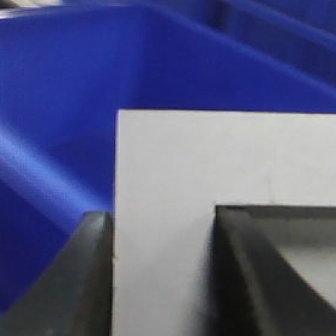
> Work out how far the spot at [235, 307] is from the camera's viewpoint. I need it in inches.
3.9 in
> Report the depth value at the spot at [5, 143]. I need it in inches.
15.0 in
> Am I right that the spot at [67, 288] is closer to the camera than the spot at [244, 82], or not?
yep
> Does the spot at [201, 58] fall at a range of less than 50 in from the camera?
yep
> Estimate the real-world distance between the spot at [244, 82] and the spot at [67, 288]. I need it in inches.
23.3 in
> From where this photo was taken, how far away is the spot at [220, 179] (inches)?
4.8 in
